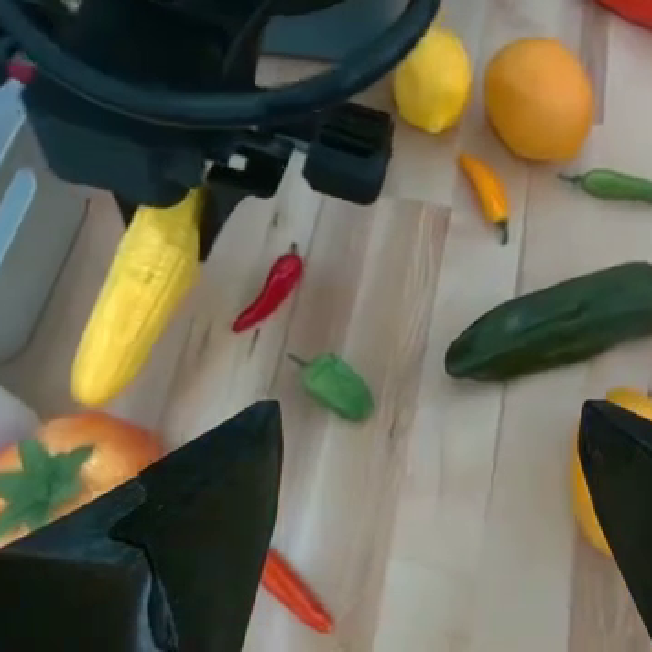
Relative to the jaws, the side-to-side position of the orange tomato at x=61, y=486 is 13.8 centimeters left.
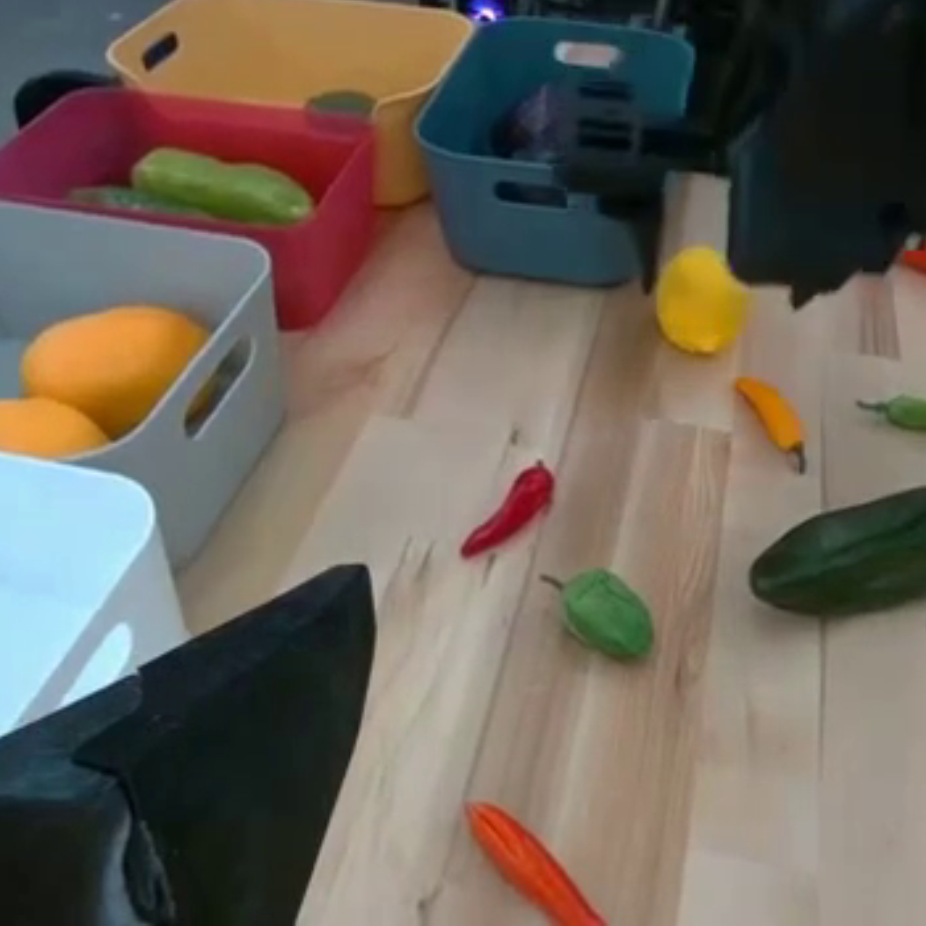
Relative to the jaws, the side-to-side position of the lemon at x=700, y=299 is 5.2 centimeters right.
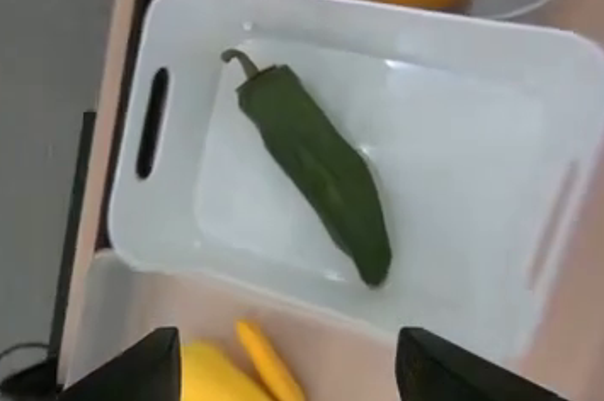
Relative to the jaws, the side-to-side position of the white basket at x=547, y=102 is 13.6 centimeters right.
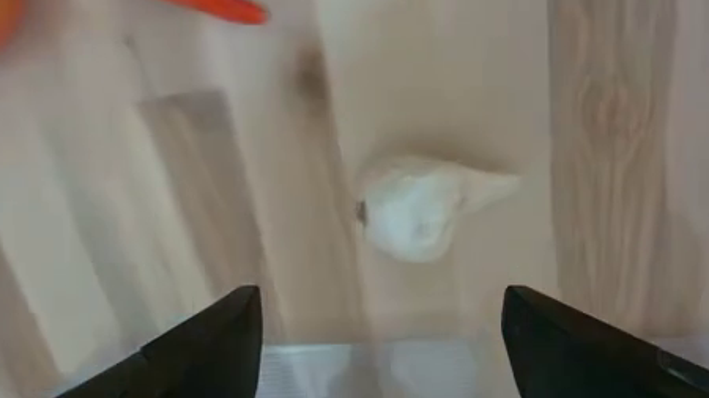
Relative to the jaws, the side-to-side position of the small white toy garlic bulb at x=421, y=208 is 2.1 centimeters right.
